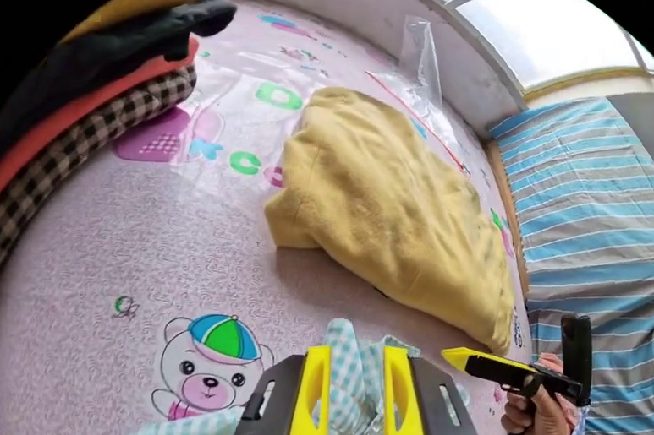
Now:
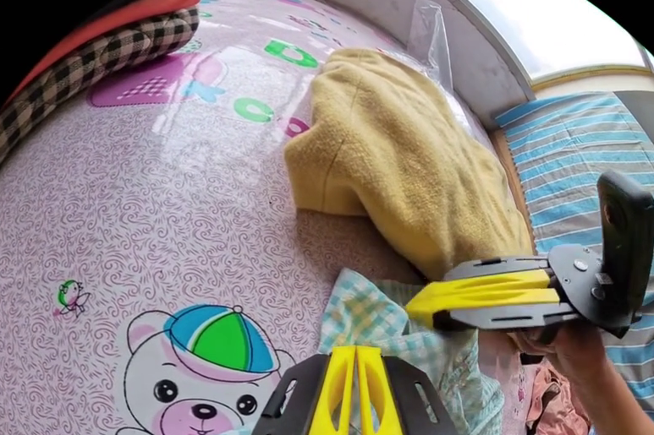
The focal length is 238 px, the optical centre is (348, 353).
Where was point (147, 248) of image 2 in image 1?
[176, 277]
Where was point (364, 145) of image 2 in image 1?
[317, 202]
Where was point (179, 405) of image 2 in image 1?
[195, 377]
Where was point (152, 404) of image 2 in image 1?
[178, 375]
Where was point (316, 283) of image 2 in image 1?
[289, 299]
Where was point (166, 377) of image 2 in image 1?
[187, 359]
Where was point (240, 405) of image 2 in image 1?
[234, 379]
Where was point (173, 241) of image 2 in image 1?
[193, 273]
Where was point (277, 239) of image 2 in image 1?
[261, 269]
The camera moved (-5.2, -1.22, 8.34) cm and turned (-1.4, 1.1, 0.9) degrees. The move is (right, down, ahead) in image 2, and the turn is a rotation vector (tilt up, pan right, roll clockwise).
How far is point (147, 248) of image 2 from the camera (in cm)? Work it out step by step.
Match in image 1: (176, 277)
Lens distortion: too large to triangulate
Depth: about 11.5 cm
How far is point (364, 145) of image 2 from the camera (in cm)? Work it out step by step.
Match in image 1: (317, 202)
Lens distortion: too large to triangulate
Depth: about 13.9 cm
